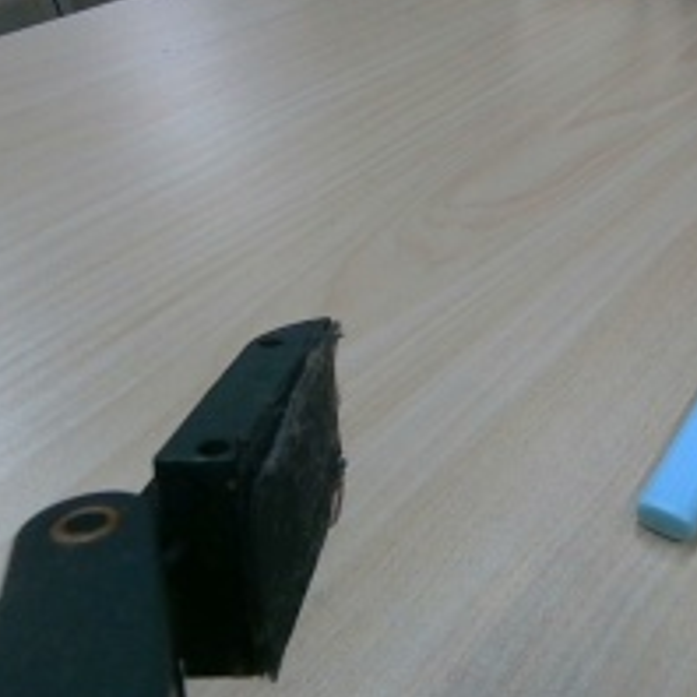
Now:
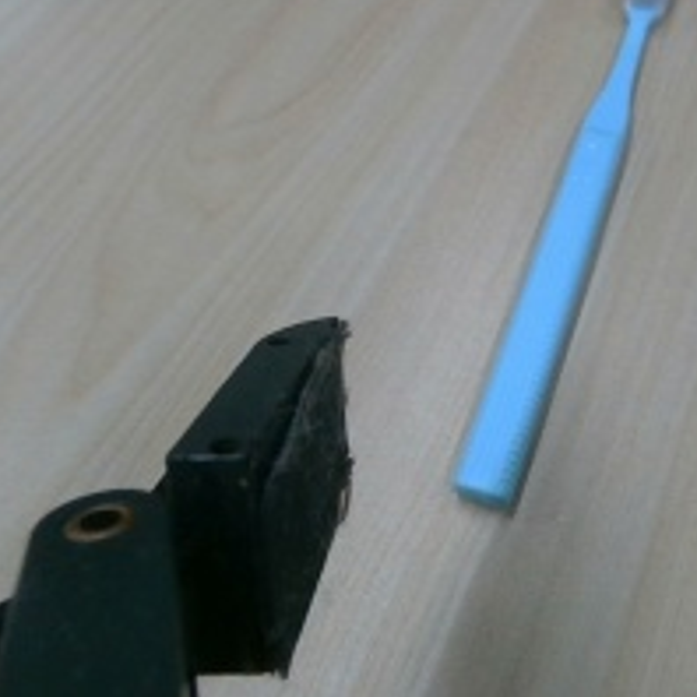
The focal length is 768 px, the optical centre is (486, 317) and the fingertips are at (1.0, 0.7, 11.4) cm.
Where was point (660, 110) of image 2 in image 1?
out of view
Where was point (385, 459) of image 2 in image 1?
[566, 479]
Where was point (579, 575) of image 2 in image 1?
out of view
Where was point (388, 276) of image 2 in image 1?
[592, 332]
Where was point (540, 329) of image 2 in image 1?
out of view
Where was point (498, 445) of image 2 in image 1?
[681, 485]
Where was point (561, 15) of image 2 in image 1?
out of view
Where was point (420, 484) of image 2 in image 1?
[599, 505]
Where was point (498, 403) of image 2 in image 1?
[690, 445]
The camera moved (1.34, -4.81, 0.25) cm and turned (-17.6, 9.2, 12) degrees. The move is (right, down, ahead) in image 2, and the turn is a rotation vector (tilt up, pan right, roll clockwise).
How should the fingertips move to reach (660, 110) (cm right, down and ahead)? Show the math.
In image 1: out of view, so can't triangulate
Estimated depth ≈ 21.2 cm
Right of the camera = (x - centre x) × depth / focal length = (660 - 486) × 21.2 / 768 = 4.8 cm
Down from the camera = (y - centre y) × depth / focal length = (110 - 317) × 21.2 / 768 = -5.7 cm
From the fingertips = (right, down, depth) - fingertips = (4.8, -5.7, 21.2) - (1.0, 0.7, 11.4) = (3.8, -6.4, 9.8) cm
Between the fingers? no
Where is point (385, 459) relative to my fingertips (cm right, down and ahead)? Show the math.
In image 1: (566, 479)
Lens distortion: small
Corrected for the turn = (566, 479) rotated by (17.6, -9.2, -12) degrees = (449, 235)
Parallax in y = 235 - 459 = -224 px
Pixels from centre = 235 - 317 = -82 px
Depth = (focal length × move down - pixels from centre × move ahead) / parallax = (768 × (-4.81) - (-82) × 0.25) / (-224) = (-3694.08 - (-20.5)) / (-224) = -3673.58 / (-224) = 16.4 cm
Right of the camera = (x - centre x) × depth / focal length = (385 - 486) × 16.4 / 768 = -2.2 cm
Down from the camera = (y - centre y) × depth / focal length = (459 - 317) × 16.4 / 768 = 3.0 cm
From the fingertips = (right, down, depth) - fingertips = (-2.2, 3.0, 16.4) - (1.0, 0.7, 11.4) = (-3.2, 2.3, 5.0) cm
Between the fingers? no
